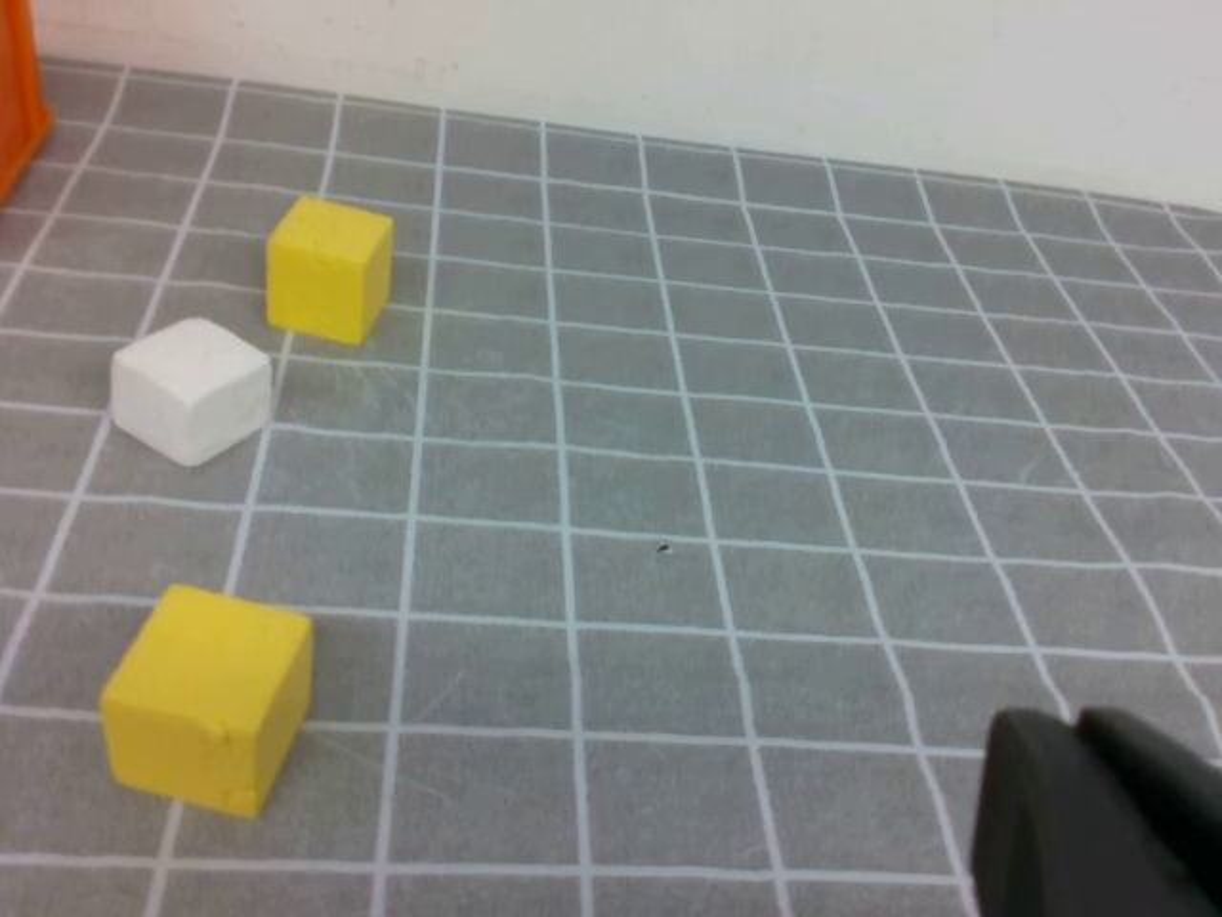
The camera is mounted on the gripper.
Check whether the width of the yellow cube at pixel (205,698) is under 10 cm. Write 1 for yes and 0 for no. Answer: 1
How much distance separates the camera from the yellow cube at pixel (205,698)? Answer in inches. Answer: It's about 10.2 in away.
